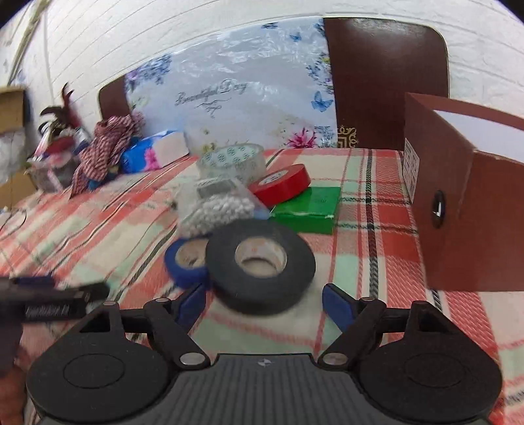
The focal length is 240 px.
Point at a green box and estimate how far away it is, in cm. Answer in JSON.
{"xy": [308, 209], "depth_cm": 21.3}
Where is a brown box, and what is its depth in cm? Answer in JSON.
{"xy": [458, 202], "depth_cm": 9.7}
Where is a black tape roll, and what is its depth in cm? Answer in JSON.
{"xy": [260, 263], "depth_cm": 16.7}
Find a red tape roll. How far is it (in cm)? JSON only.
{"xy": [282, 182], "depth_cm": 22.5}
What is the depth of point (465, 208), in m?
0.094
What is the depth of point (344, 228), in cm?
21.1
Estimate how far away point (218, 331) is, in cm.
14.3
